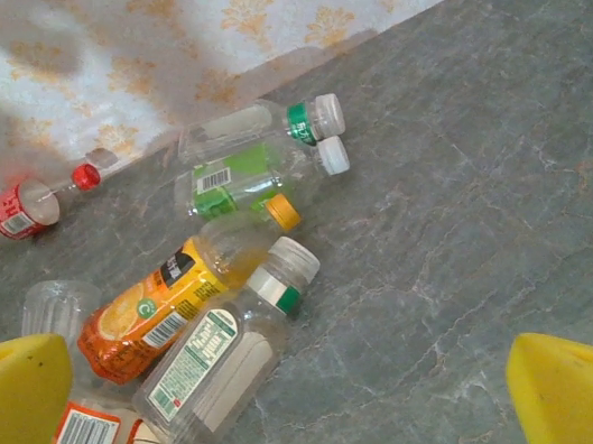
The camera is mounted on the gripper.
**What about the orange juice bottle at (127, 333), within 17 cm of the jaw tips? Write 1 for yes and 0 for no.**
0

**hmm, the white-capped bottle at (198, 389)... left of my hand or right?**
left

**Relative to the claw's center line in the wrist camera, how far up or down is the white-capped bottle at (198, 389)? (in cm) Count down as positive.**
17.3

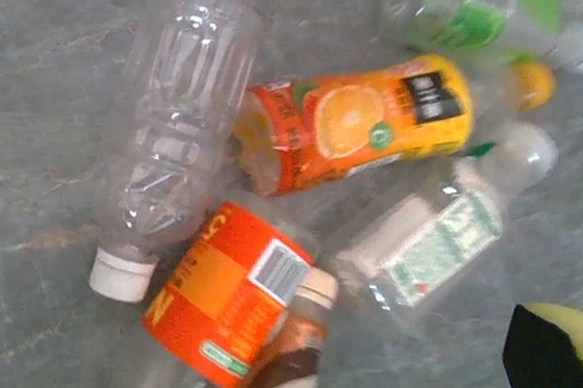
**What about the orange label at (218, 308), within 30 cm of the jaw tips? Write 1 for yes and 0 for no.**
1

